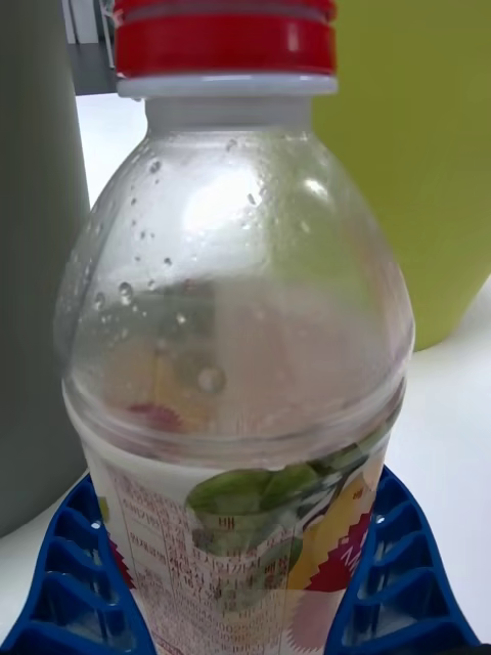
line length the spot at column 39, row 19 to the spot at column 429, row 201 (millimeters): 175
range to the spot at column 457, row 238 (millimeters): 218
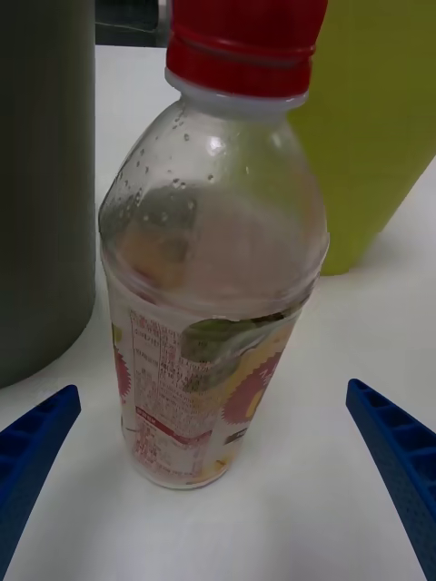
line length the spot at column 196, row 216 to the spot at column 157, row 99 (millimeters): 591
range to the spot at column 232, row 553 (millimeters): 174
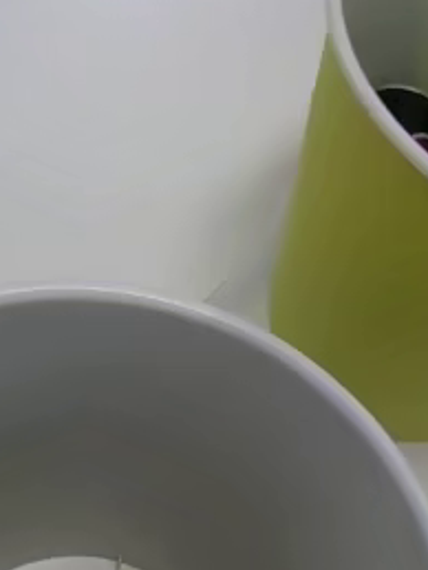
line length the spot at column 67, row 127 to the spot at column 318, row 40 (millimeters): 194
range to the spot at column 87, row 56 (millimeters): 604
